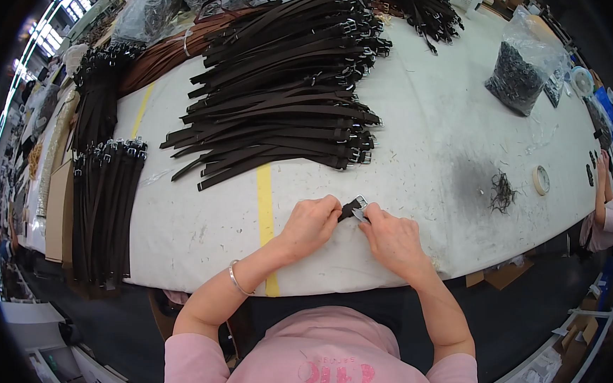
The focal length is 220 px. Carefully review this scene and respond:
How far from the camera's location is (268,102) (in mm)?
362

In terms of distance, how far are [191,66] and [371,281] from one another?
0.653 metres

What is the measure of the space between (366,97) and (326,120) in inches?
4.70

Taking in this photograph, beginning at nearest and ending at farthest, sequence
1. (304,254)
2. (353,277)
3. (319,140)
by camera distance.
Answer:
(304,254)
(353,277)
(319,140)

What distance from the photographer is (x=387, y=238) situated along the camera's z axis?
0.268 m

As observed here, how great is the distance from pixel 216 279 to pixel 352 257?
215 mm

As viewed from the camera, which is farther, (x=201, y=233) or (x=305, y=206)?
(x=201, y=233)

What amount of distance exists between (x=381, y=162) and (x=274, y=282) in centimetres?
27.3

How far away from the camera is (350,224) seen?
34.0cm

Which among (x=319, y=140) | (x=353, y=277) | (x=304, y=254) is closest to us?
(x=304, y=254)

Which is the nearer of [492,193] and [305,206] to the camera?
[305,206]

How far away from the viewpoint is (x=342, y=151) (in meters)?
0.347

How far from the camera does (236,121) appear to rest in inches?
14.20

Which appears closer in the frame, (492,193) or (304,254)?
(304,254)

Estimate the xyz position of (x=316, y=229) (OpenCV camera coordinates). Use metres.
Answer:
(0.013, 0.050, 0.280)

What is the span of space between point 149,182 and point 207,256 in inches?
8.24

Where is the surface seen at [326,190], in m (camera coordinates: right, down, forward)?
(0.033, -0.002, 0.357)

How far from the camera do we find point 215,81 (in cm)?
39.2

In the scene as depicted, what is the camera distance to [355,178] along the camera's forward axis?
35.9cm

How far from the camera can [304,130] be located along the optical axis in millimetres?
354

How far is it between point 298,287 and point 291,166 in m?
0.202

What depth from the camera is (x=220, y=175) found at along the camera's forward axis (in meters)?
0.368

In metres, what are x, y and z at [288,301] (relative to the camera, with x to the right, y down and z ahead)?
(-0.045, 0.261, 0.467)
